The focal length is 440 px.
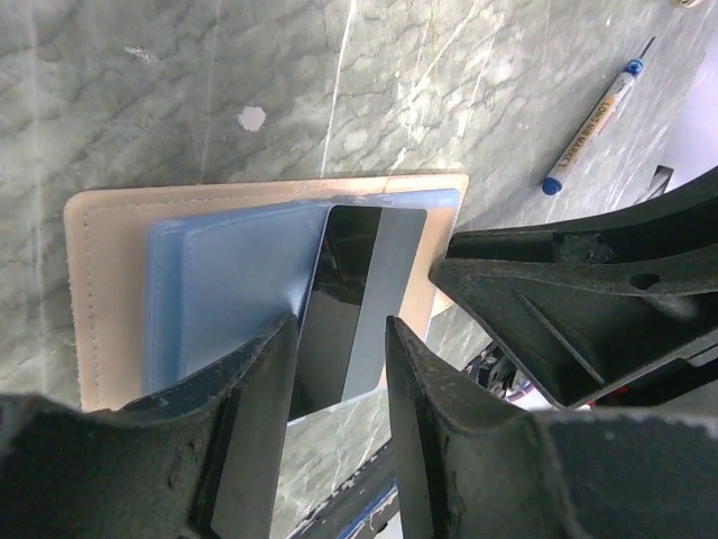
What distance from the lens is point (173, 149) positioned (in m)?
0.10

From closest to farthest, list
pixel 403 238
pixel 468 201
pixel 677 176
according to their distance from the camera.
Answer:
pixel 403 238 → pixel 468 201 → pixel 677 176

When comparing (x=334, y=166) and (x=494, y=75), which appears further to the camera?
(x=494, y=75)

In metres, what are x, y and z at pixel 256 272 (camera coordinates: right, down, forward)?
(-0.030, 0.000, 0.132)

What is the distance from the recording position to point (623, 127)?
0.33 m

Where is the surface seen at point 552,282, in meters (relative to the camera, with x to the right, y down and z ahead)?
(0.074, 0.004, 0.166)

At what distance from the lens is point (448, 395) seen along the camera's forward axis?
3.20 inches

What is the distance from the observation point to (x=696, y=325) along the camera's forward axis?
0.472ft

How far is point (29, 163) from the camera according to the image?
8.5cm

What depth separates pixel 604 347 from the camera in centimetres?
17.0

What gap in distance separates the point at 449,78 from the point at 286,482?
0.639ft

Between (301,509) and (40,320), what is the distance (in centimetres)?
18.9

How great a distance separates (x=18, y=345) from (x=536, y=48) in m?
0.22

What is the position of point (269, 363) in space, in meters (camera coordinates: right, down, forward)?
(-0.022, 0.023, 0.110)

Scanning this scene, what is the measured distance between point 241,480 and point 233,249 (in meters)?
0.06

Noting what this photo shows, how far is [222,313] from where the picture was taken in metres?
0.13

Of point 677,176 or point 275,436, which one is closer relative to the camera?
point 275,436

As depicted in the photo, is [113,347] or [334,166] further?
[334,166]

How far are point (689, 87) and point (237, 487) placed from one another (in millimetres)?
530

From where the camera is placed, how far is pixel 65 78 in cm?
8.3

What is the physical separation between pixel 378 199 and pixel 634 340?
10.9 cm

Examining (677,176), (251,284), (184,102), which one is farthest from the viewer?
(677,176)

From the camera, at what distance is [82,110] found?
0.09m
